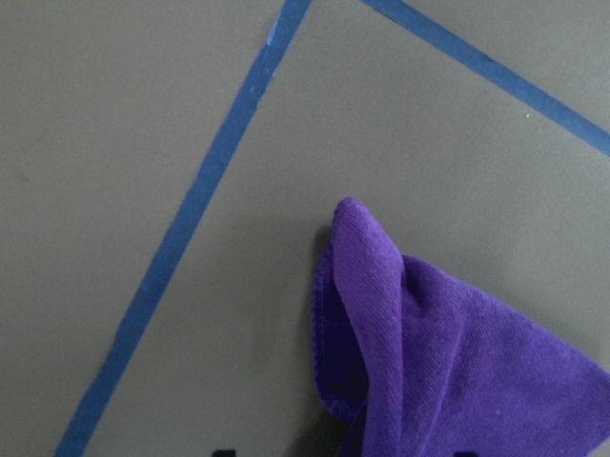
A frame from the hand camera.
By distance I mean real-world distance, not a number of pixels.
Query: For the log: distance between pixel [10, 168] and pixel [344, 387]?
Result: approx 16.4 centimetres
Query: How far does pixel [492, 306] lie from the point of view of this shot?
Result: Its depth is about 17.4 centimetres.
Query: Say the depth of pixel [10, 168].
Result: Pixel [10, 168] sits about 17.2 centimetres away.
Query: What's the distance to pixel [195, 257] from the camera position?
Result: About 18.7 centimetres.
